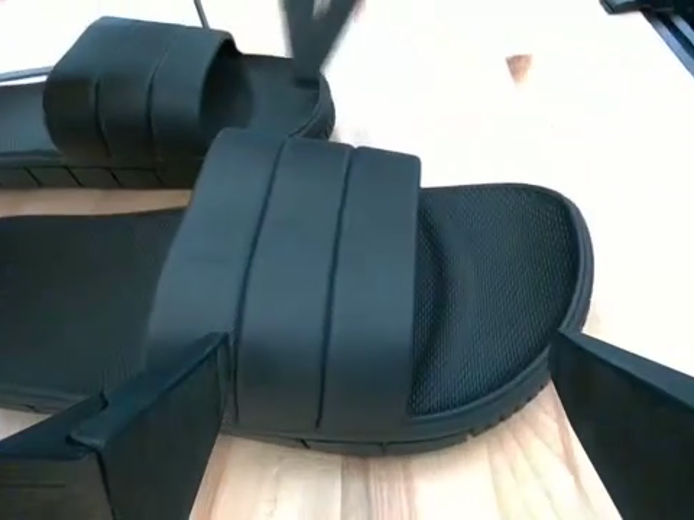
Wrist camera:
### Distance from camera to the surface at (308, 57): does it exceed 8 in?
no

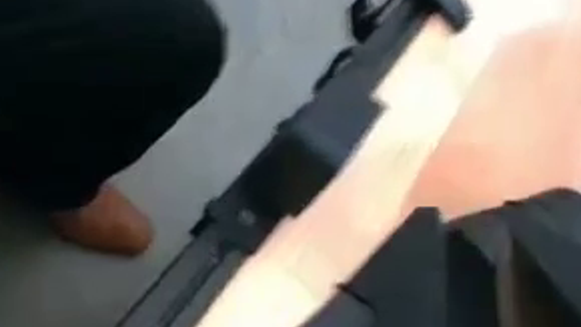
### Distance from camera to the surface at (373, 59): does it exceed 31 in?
no

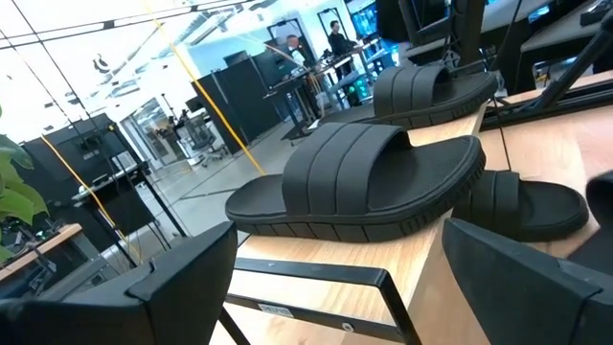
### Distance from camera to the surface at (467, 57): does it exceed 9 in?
yes

